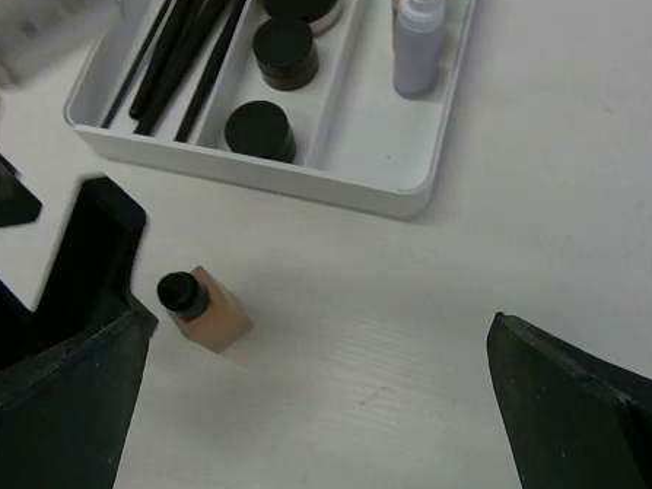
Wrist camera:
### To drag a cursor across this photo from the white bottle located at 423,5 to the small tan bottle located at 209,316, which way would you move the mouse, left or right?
left

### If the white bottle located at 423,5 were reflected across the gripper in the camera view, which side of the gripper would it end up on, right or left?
left

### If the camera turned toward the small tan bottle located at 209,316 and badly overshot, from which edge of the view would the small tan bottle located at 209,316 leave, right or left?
right

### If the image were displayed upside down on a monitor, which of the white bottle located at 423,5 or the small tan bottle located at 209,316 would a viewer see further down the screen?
the white bottle

